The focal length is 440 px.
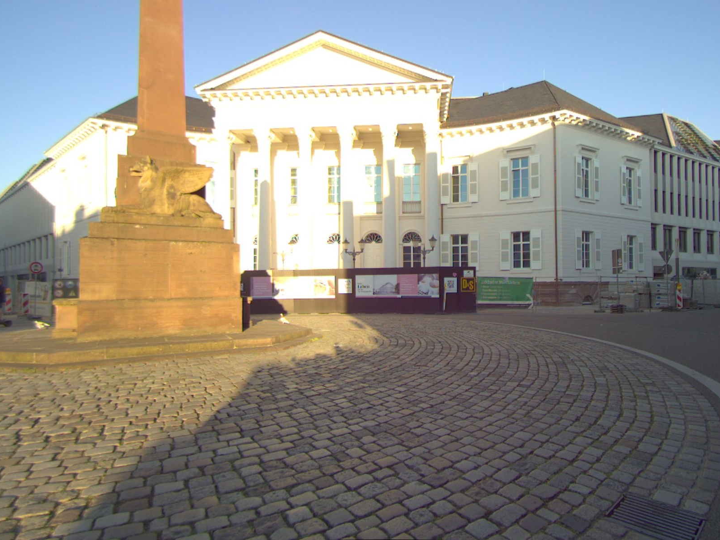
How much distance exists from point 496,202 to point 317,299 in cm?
1553

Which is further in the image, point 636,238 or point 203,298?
point 636,238

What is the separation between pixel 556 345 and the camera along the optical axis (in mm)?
9156

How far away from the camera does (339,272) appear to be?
86.0 ft

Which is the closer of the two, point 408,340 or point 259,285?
point 408,340

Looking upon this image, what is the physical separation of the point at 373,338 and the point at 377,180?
26008 mm

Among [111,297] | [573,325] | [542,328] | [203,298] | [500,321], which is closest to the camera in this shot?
[111,297]

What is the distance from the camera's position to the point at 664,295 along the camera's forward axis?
27.1 m

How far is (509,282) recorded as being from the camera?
24916 millimetres

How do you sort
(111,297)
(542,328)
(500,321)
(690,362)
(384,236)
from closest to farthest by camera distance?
(690,362) → (111,297) → (542,328) → (500,321) → (384,236)

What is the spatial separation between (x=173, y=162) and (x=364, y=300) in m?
17.5

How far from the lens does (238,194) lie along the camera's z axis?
3577 cm

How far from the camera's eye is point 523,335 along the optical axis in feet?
34.7

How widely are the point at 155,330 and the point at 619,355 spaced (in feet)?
29.3

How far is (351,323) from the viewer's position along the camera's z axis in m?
13.0

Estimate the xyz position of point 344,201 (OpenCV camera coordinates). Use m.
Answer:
(-1.04, -4.60, 31.00)

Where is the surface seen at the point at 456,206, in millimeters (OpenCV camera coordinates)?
(7485, -4706, 33846)

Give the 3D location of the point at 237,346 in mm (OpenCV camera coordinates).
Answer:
(-2222, 1336, 8260)

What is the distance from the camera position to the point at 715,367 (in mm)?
6944

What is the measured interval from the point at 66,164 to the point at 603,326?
41827 millimetres

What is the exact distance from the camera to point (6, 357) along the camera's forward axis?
7.32 m

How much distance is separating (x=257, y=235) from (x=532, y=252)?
773 inches

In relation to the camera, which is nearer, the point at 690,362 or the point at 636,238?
the point at 690,362
